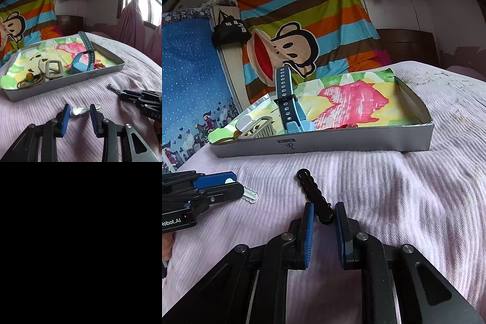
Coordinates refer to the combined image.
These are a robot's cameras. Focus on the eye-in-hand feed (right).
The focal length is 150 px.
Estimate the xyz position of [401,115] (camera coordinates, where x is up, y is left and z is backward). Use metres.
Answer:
(0.069, -0.114, -0.199)

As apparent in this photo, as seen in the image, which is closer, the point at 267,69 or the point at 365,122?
the point at 365,122

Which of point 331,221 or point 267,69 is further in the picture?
point 267,69

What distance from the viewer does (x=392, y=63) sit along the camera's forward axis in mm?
1144

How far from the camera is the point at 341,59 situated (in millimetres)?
1073

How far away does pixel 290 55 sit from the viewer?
1130 mm

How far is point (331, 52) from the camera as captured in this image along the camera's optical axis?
1093 millimetres

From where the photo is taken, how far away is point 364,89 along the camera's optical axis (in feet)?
0.960

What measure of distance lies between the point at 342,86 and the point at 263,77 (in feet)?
3.779

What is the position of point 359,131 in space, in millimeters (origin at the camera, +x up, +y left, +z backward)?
(29, -34, -142)

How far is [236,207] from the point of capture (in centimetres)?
14.0

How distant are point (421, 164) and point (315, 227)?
105mm

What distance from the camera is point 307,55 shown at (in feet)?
3.785

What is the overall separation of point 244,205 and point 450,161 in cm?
20.6

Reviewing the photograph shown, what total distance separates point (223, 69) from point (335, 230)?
1.420 metres

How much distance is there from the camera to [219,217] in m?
0.131

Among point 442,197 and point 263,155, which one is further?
point 263,155
